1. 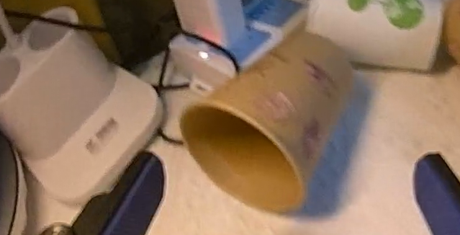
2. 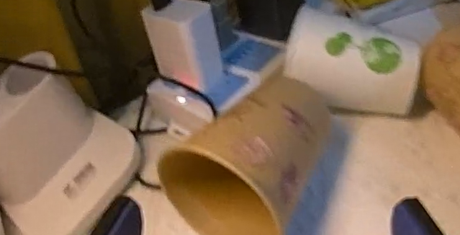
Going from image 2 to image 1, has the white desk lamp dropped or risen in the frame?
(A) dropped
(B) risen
(B) risen
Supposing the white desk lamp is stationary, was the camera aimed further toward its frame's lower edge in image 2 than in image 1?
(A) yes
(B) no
(B) no
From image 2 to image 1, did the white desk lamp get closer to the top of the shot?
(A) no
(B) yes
(B) yes
